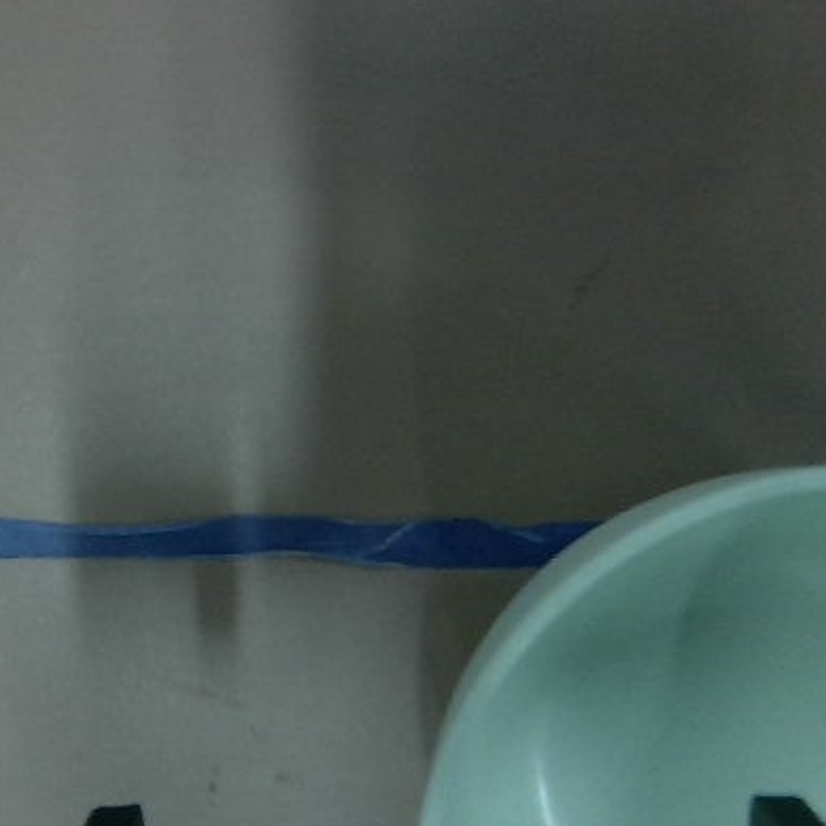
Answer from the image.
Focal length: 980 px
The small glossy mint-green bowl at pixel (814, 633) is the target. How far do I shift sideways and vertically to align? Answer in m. Right by 0.074m and up by 0.022m
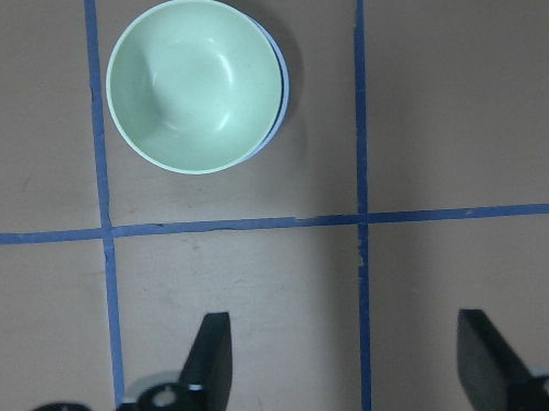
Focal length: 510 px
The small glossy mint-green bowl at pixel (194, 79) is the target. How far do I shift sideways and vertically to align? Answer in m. Left by 0.111m and up by 0.088m
